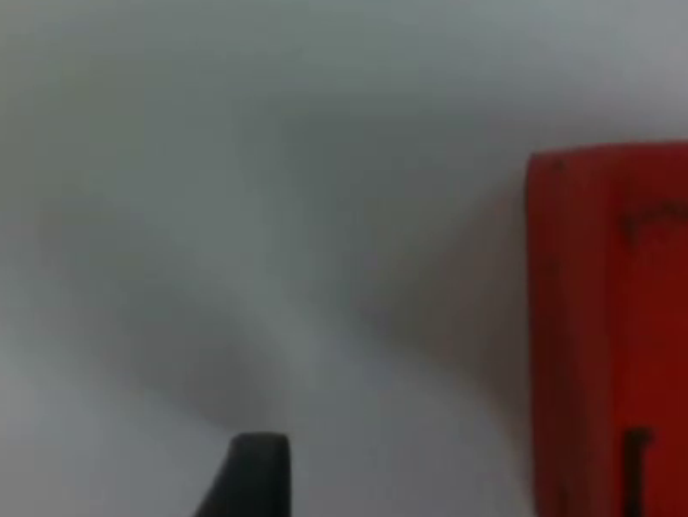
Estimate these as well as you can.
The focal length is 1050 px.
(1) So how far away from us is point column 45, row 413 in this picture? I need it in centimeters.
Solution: Approx. 14 centimeters
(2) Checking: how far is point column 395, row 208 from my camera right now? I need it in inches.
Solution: Approx. 6 inches
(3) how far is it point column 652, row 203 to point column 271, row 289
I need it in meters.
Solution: Approx. 0.06 meters
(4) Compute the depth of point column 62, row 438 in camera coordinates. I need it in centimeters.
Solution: Approx. 14 centimeters
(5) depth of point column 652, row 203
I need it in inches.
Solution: Approx. 4 inches
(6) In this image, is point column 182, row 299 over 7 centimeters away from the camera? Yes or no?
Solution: Yes
